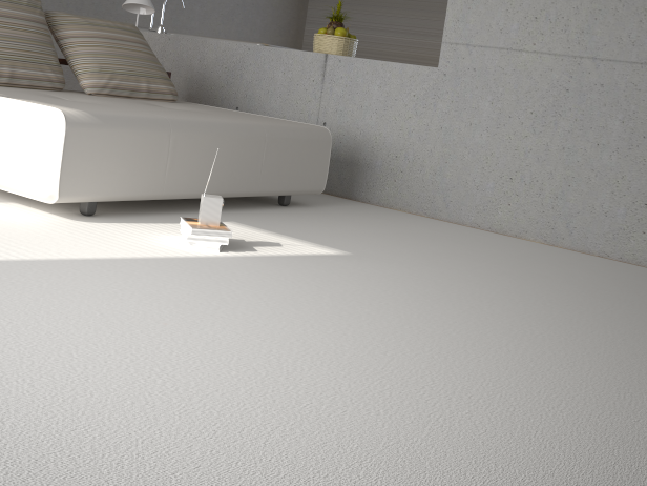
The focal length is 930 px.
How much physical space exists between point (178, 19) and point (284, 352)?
7.86 m

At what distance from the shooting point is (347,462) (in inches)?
83.4

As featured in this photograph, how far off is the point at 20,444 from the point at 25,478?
0.51 ft

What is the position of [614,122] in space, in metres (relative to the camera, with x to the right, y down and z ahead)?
(1.76, -0.72, 5.51)

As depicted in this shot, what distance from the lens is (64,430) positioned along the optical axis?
208 cm

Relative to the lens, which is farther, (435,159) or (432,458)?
(435,159)

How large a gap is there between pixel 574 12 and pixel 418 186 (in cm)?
156

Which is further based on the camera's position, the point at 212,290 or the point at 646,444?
the point at 212,290

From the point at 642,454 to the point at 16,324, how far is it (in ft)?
5.80

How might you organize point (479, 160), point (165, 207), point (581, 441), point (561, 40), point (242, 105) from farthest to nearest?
point (242, 105), point (479, 160), point (561, 40), point (165, 207), point (581, 441)

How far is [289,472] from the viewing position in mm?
2025

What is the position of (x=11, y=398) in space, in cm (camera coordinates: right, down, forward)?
(-72, 35, 222)

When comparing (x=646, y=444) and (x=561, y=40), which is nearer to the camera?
(x=646, y=444)

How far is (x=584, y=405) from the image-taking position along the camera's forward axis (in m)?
2.74

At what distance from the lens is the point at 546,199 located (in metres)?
5.80

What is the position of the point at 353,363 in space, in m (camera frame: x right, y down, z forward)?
(0.09, 0.36, 2.84)

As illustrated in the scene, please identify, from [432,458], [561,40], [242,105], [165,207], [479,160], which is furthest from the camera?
[242,105]

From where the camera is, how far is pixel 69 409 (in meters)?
2.20

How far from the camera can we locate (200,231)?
416cm

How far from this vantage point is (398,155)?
6.42 meters

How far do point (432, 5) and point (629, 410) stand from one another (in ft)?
28.4

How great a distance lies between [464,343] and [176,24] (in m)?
7.64

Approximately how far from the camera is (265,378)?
8.53 ft
